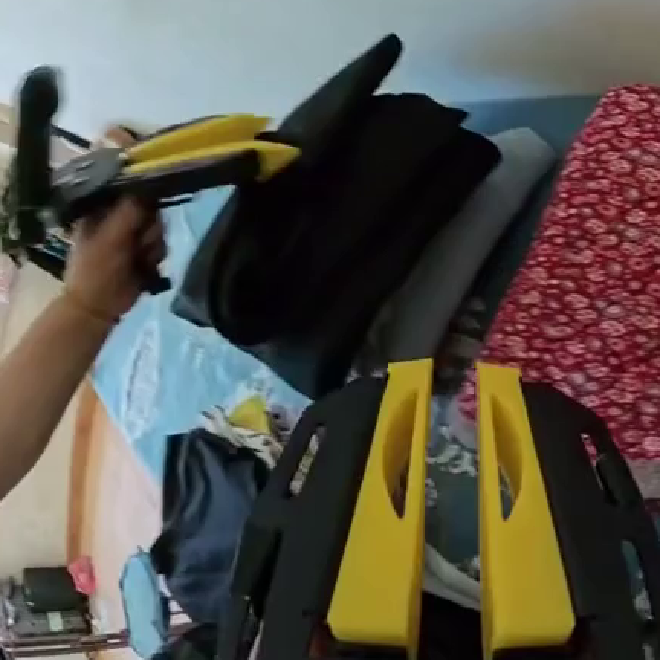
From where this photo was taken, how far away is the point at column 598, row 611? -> It's 1.9 inches away.
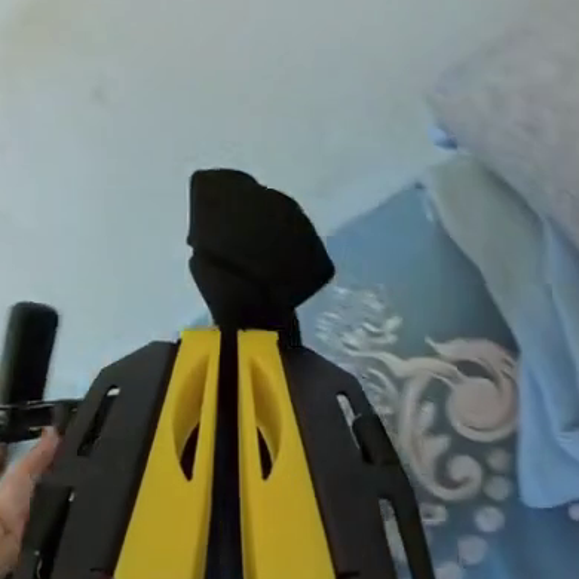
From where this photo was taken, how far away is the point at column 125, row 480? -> It's 2.6 inches away.
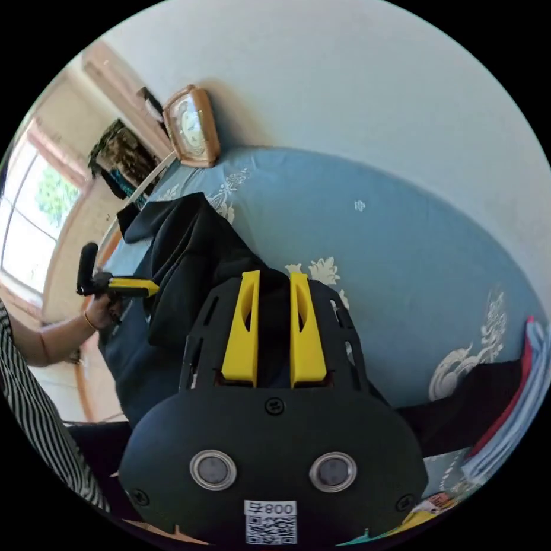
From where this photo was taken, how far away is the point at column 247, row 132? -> It's 15.8 inches away.
